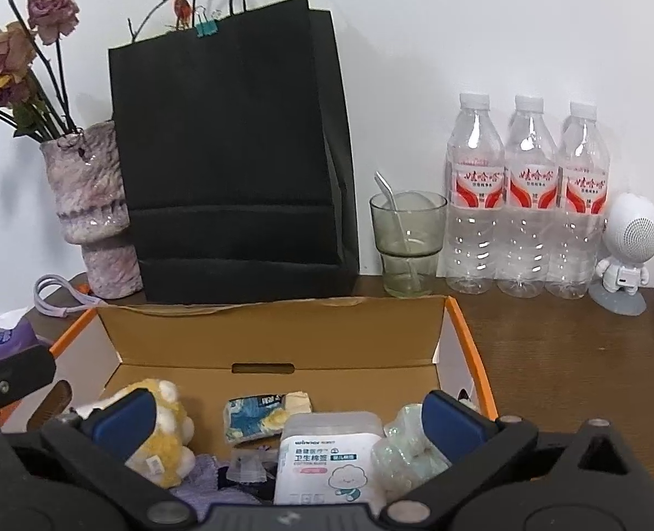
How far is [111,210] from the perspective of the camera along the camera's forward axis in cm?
46.9

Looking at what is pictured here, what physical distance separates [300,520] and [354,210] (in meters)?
0.45

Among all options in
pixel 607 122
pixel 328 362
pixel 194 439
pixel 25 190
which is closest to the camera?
pixel 194 439

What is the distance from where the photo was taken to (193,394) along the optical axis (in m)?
0.34

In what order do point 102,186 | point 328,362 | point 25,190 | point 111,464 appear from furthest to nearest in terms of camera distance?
point 25,190
point 102,186
point 328,362
point 111,464

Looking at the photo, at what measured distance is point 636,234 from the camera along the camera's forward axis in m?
0.36

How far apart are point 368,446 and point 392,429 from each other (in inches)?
1.20

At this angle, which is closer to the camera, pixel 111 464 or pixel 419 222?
pixel 111 464

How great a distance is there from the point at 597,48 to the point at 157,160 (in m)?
0.52

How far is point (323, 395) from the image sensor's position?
1.068 feet

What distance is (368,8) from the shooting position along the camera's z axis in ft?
1.29

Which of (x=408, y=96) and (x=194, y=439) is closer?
(x=194, y=439)

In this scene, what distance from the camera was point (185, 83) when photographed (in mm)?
378

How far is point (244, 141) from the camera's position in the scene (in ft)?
1.26

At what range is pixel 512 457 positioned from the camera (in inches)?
2.74

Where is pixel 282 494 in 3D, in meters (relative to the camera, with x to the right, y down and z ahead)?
(-0.022, 0.124, 0.196)

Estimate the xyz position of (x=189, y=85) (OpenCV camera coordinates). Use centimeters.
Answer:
(-13.8, -19.0, 37.8)

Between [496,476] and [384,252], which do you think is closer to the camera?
[496,476]

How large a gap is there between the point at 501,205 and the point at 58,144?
0.52 metres

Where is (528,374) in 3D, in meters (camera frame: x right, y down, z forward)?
(0.184, 0.094, 0.328)

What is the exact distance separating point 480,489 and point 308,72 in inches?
13.72

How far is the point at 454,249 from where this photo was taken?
450 mm

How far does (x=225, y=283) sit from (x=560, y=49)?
0.48 metres
